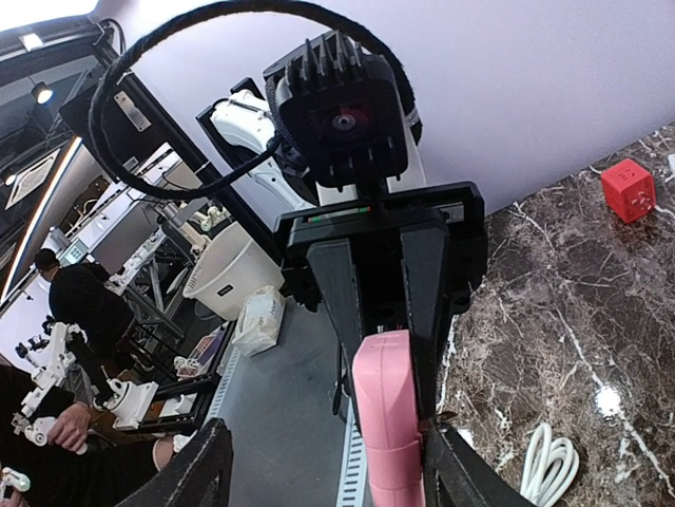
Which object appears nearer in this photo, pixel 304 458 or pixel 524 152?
pixel 304 458

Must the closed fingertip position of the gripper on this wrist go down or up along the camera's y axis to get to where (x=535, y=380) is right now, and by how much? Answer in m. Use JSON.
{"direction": "down", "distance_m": 0.089}

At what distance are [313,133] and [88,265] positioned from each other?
3.011 meters

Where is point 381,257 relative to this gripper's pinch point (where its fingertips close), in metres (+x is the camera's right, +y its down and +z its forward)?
(0.024, -0.051, 0.069)

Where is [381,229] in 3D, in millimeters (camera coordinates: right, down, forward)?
(23, -11, 152)

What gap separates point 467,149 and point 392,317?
0.502 m

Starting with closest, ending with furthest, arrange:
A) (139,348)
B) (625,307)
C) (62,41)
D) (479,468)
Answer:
(479,468), (625,307), (62,41), (139,348)

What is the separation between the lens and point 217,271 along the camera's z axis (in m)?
1.055

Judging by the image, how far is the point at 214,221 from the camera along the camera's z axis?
1.245 meters

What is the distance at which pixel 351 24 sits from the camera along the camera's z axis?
107 mm

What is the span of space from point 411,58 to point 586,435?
1.868 ft

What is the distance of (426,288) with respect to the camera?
13.1 cm

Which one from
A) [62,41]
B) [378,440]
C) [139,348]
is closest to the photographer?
[378,440]

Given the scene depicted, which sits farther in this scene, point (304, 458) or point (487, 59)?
point (487, 59)

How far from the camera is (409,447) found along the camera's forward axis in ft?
0.297

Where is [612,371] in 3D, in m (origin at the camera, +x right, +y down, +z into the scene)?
(0.298, 0.122, 0.284)

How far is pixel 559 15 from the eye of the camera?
419mm

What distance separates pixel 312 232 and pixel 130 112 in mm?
766

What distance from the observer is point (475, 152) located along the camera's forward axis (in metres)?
0.587

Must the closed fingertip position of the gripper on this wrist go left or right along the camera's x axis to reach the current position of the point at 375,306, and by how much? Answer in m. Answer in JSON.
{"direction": "right", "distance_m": 0.025}

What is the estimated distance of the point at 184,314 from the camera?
355.8cm

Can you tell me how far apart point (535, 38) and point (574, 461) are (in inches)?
23.33

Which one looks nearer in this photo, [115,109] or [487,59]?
[487,59]

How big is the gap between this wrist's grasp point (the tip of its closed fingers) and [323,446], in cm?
42.9

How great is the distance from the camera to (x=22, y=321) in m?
2.298

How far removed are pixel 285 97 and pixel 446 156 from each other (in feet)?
1.861

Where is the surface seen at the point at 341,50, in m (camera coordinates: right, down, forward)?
(0.004, -0.061, 0.097)
